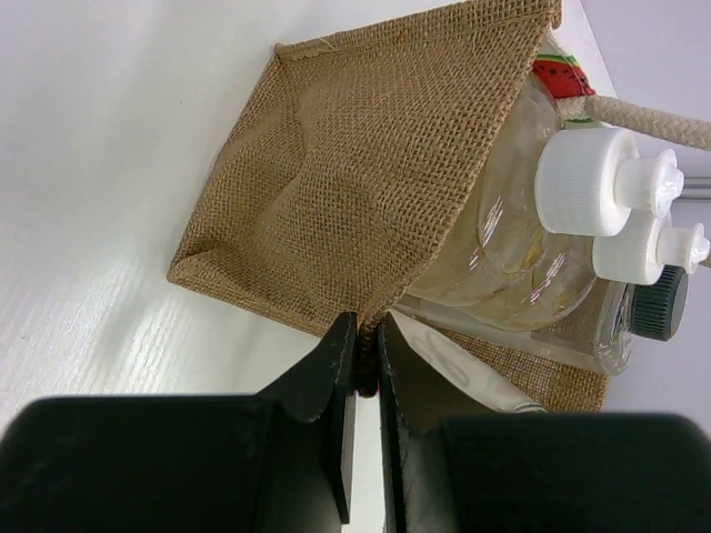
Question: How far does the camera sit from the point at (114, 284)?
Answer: About 19.7 centimetres.

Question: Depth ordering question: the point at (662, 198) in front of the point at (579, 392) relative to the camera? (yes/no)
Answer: Yes.

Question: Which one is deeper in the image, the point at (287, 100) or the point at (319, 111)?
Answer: The point at (287, 100).

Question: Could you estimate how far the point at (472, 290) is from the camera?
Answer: About 15.3 centimetres.

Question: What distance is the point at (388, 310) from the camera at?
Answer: About 12.8 centimetres.

